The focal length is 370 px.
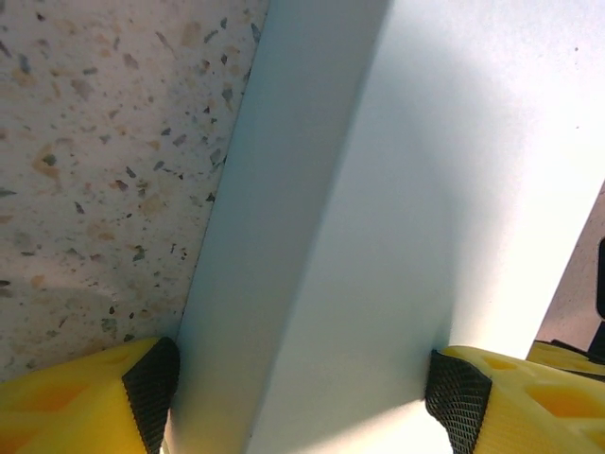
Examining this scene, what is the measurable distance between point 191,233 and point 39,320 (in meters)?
0.04

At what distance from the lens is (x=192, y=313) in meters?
0.09

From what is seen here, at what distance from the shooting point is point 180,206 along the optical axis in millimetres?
84

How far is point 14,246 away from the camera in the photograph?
6.7 cm

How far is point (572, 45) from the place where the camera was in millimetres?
83

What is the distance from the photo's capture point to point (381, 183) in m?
0.07

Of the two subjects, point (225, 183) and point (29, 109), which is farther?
point (225, 183)

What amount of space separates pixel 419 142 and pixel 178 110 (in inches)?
1.94

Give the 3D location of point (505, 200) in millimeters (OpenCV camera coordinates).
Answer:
(49, -6, 88)

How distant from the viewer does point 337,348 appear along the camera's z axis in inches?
2.95

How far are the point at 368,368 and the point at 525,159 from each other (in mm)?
61

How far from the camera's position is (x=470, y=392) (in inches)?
3.03

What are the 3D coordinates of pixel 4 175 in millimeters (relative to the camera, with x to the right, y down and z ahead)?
(-51, -9, 63)

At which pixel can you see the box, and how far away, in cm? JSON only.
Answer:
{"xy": [378, 218], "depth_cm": 6.9}

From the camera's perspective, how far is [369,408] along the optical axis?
8.7 centimetres

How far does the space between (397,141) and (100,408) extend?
0.226 feet
